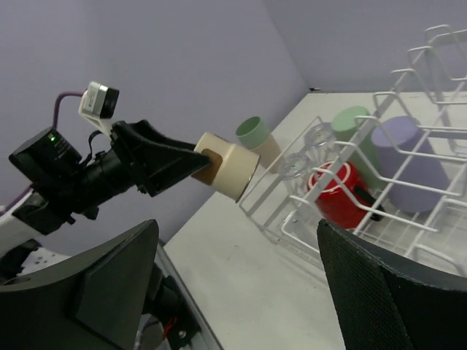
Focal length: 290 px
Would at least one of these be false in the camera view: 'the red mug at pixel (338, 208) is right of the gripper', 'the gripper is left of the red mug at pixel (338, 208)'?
No.
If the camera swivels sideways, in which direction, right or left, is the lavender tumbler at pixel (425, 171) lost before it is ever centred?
Left.
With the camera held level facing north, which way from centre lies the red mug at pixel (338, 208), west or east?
East.
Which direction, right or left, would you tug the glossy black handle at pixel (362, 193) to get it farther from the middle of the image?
Right.
